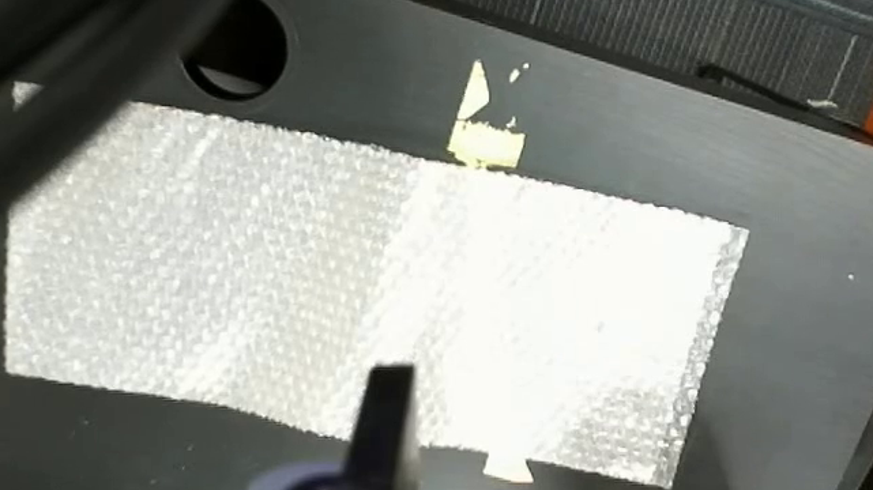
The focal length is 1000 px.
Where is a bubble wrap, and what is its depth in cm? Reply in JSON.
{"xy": [249, 257], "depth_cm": 71.4}
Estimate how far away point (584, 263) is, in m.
0.732
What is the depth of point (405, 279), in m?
0.724
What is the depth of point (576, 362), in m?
0.758
